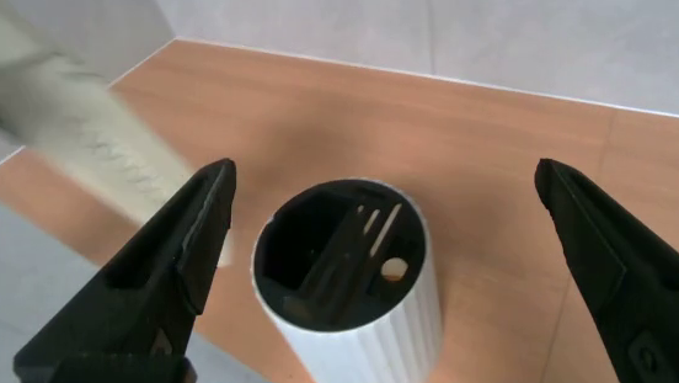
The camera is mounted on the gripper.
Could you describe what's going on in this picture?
A white, ribbed round container with a dark, slotted inside stands on a brown surface with pale grey areas beyond it. Black gripper parts reach in from the edges, and a blurry whitish object slants in from the upper left.
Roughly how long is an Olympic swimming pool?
An Olympic swimming pool is 50 metres long.
the depth at the holder @ [349, 281] (cm)?
32
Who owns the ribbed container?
The photo doesn't show who owns it.
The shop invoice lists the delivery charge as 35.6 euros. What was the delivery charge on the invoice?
The delivery charge was 35.6 euros.
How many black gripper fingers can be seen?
Two fingers
